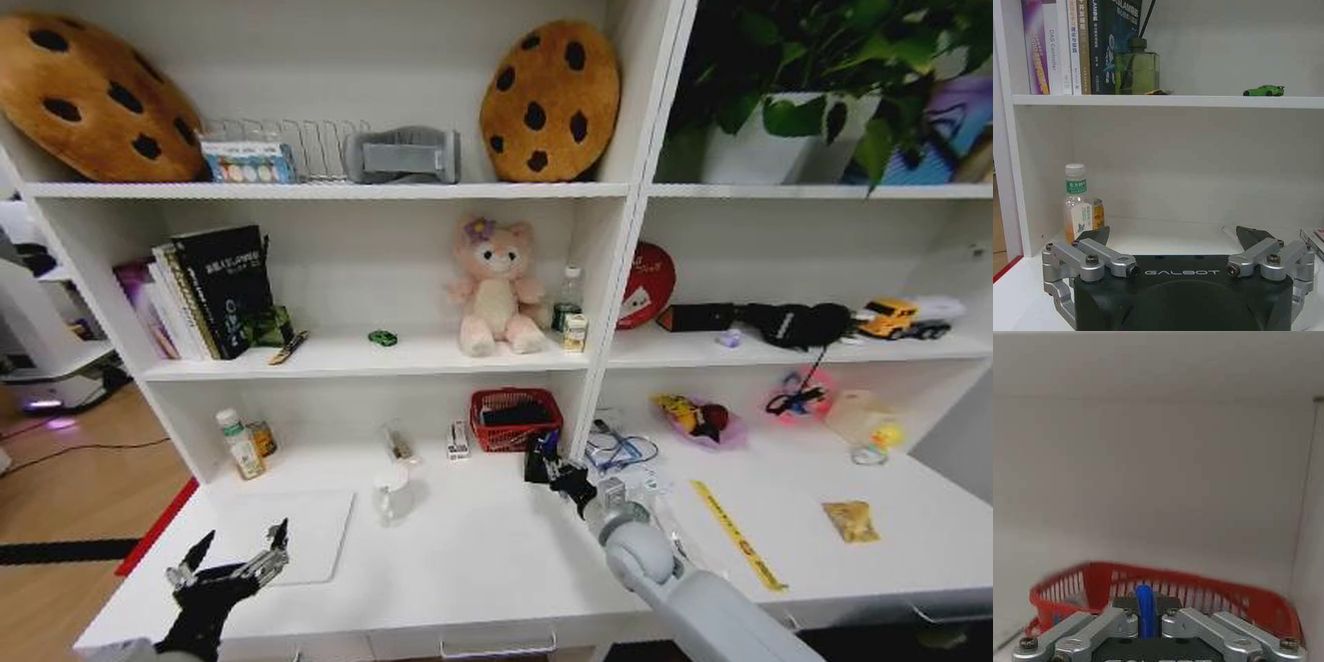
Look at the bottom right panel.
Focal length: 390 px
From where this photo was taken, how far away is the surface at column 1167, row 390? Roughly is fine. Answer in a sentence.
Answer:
The depth at the surface at column 1167, row 390 is 42 cm.
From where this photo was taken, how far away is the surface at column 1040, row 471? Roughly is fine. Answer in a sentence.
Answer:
The depth at the surface at column 1040, row 471 is 53 cm.
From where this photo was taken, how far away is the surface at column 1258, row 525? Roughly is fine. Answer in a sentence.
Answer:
The depth at the surface at column 1258, row 525 is 47 cm.
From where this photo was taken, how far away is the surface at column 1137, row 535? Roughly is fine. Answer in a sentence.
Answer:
The depth at the surface at column 1137, row 535 is 50 cm.
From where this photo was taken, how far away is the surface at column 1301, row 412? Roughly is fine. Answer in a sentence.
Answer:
The depth at the surface at column 1301, row 412 is 46 cm.
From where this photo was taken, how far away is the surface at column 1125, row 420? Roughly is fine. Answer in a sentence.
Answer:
The depth at the surface at column 1125, row 420 is 50 cm.
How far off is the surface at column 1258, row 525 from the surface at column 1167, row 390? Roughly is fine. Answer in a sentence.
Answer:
A straight line from the surface at column 1167, row 390 to the surface at column 1258, row 525 would be 19 cm long.
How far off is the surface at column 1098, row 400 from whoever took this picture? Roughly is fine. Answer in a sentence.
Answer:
The range from the camera to the surface at column 1098, row 400 is 51 cm.
